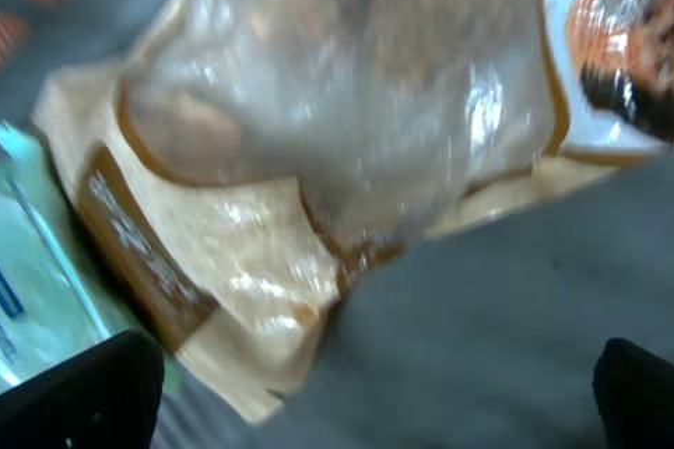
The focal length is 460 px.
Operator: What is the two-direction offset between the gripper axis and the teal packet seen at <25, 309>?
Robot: 5 inches left and 1 inch down.
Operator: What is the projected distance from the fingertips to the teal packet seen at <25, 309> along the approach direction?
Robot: 2 inches forward.
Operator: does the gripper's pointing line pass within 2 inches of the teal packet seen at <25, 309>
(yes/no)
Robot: no
